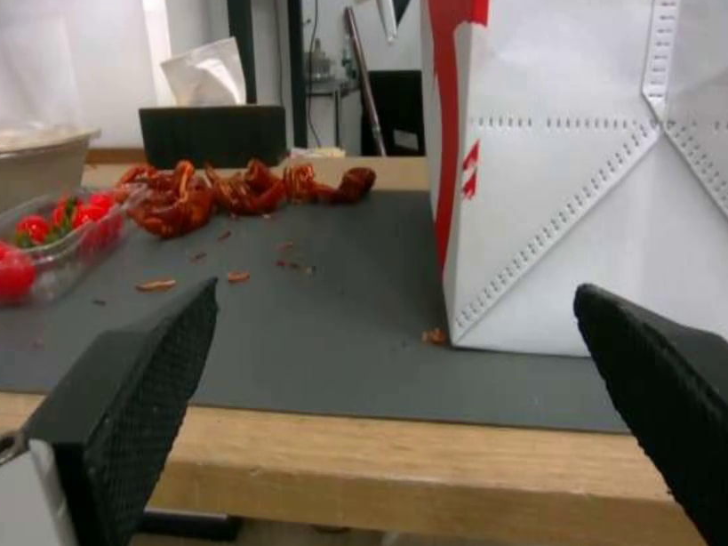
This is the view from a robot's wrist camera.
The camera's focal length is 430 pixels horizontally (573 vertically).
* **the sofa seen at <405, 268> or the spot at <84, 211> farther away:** no sofa visible
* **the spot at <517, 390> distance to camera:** 20.3cm
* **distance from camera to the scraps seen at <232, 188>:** 48.7cm
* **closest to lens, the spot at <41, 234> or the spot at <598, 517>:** the spot at <598, 517>
